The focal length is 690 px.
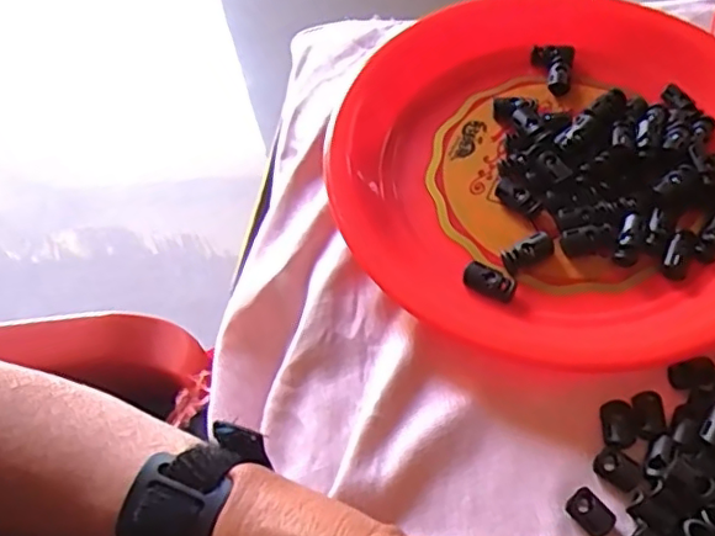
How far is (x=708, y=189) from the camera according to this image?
35.4 centimetres

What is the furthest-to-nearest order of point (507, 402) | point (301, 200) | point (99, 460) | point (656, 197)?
point (301, 200), point (656, 197), point (507, 402), point (99, 460)

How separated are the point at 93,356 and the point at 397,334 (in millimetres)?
159

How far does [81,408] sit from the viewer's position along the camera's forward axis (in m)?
0.290

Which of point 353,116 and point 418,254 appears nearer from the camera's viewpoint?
point 418,254

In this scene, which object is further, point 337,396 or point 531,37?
point 531,37

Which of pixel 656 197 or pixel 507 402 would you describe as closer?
pixel 507 402

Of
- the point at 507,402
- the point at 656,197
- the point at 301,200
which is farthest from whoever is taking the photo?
the point at 301,200

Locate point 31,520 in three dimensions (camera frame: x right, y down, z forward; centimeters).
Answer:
(-12.3, 9.6, 27.6)

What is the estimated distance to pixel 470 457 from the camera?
0.308 meters

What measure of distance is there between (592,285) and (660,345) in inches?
1.98

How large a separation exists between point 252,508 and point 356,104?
0.245m

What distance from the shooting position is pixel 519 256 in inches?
13.88

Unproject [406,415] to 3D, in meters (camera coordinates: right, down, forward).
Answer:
(0.023, 0.068, 0.318)

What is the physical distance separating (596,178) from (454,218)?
81 mm

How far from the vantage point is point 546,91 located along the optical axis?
0.413 meters

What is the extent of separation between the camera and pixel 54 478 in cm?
27.2

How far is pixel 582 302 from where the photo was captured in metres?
0.343

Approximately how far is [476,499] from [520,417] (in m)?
0.043

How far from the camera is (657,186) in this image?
351mm

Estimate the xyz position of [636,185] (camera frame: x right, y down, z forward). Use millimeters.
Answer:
(151, -45, 359)

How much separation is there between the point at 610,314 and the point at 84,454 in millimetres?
243

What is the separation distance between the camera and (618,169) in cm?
36.4
